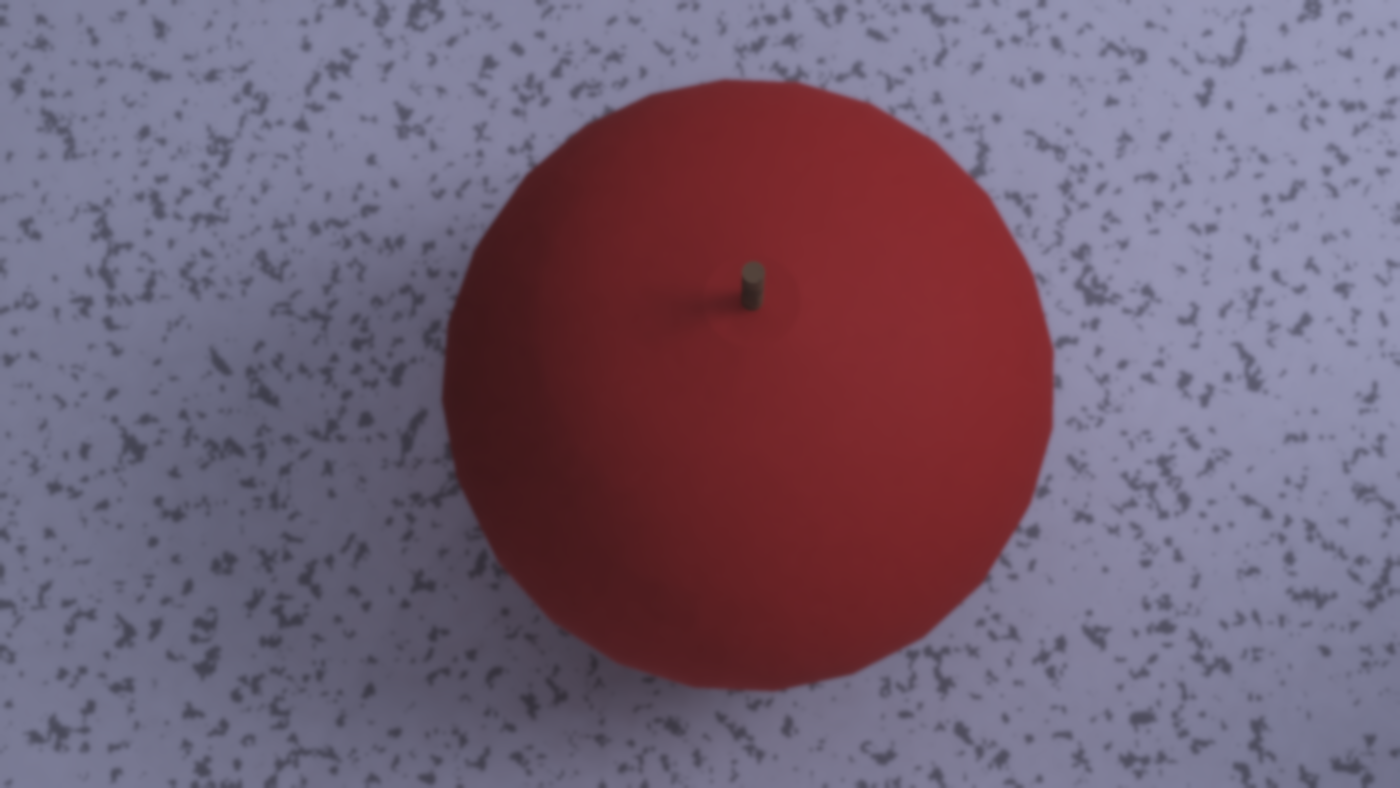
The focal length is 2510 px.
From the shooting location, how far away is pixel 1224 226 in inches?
14.14

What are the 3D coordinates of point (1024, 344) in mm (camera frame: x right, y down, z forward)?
(38, -6, 297)

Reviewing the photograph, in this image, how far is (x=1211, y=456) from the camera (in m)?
0.350

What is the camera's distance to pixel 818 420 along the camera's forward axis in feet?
0.921

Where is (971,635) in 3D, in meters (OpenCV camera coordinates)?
(0.037, 0.033, 0.344)

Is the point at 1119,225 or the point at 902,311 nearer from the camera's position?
the point at 902,311

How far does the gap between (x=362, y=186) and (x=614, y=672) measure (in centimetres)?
8.0

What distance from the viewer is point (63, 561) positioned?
34.7cm

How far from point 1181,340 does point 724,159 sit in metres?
0.094

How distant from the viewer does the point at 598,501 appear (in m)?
0.286

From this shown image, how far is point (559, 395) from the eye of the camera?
0.939 feet

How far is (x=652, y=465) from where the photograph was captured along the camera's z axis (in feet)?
0.927

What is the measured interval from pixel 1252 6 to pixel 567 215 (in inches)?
5.04

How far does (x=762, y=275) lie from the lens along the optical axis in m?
0.272

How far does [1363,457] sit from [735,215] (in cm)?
11.3

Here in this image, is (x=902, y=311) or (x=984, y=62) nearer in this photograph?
(x=902, y=311)

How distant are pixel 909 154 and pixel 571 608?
6.8cm

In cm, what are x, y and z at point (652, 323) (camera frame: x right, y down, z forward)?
(-0.5, -0.8, 28.3)

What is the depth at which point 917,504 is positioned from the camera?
287 millimetres

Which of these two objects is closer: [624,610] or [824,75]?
[624,610]

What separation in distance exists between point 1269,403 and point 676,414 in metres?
0.109
